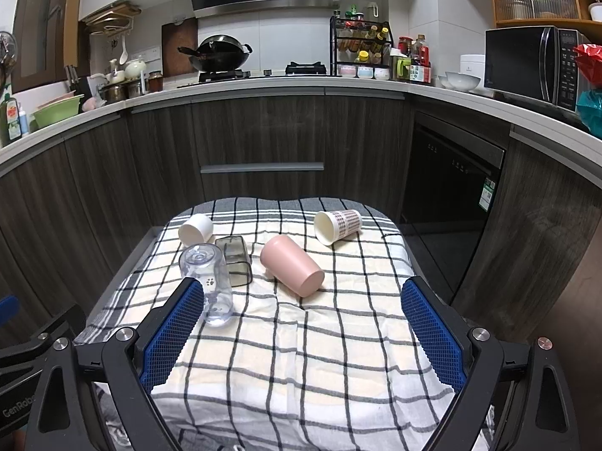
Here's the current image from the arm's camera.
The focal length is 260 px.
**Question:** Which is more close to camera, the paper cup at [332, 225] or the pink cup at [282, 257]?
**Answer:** The pink cup.

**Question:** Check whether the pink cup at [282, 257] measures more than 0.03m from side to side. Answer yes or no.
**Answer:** Yes.

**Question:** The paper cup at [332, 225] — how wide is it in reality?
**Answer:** 6.1cm.

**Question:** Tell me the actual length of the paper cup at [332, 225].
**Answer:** 10.6cm.

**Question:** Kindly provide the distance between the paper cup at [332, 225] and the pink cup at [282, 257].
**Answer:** 14.0cm.

